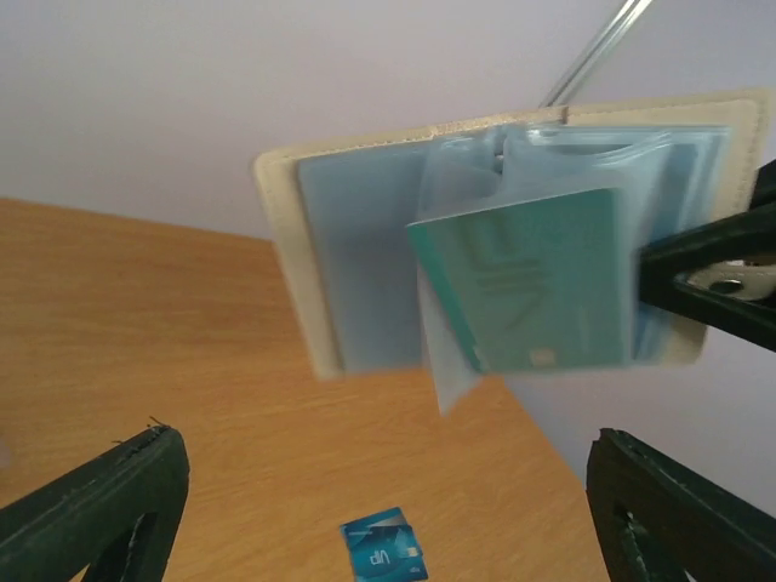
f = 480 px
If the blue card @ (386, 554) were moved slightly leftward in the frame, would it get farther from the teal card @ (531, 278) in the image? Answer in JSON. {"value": "yes"}
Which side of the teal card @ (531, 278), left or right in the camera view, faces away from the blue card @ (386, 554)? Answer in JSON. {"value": "right"}
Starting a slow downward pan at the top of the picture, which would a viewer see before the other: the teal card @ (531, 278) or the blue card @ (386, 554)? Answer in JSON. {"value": "the teal card"}
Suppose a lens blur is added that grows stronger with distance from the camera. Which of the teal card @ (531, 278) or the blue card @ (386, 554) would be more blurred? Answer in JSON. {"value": "the blue card"}
